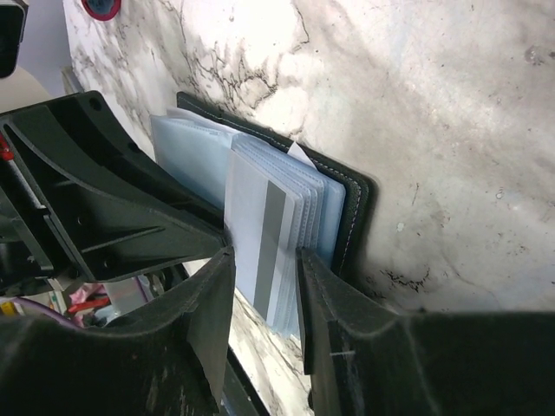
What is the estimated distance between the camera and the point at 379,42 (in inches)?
4.28

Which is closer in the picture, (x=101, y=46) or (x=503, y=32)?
(x=503, y=32)

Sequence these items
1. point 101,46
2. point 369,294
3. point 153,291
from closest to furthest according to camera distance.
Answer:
point 369,294 → point 101,46 → point 153,291

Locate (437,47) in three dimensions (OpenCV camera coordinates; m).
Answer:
(0.045, -0.046, 0.096)

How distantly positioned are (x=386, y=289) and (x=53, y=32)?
56.9 centimetres

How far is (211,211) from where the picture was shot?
0.654ft

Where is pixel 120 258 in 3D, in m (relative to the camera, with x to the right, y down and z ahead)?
(-0.095, 0.029, 0.201)

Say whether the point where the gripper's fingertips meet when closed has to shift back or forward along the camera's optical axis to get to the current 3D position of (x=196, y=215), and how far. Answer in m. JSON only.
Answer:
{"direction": "forward", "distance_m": 0.050}

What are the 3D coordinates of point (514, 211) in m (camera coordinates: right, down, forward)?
(0.064, 0.000, 0.092)

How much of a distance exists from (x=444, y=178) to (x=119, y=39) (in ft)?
0.99

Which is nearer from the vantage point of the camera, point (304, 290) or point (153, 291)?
point (304, 290)

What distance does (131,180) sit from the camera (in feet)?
0.65

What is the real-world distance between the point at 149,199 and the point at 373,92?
12.6 centimetres

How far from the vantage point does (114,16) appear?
274 mm

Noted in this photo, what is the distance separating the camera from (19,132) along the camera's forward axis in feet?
0.50

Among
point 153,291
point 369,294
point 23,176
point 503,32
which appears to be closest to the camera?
point 503,32

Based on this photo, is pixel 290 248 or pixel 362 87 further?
pixel 290 248

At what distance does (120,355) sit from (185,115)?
18.6 centimetres

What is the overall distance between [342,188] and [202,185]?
0.10 meters

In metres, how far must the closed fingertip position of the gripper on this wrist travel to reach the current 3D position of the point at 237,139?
0.06

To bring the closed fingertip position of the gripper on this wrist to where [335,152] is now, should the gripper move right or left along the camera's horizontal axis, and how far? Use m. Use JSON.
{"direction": "right", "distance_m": 0.028}

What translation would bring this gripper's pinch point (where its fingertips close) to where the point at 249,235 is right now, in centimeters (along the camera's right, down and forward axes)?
(-1.0, -0.7, 2.5)

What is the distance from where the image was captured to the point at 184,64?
0.21 metres

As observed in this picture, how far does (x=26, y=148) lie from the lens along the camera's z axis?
0.535 ft

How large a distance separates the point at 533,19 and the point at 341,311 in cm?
8.1

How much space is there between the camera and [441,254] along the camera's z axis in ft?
0.37

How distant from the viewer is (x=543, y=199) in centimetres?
8.6
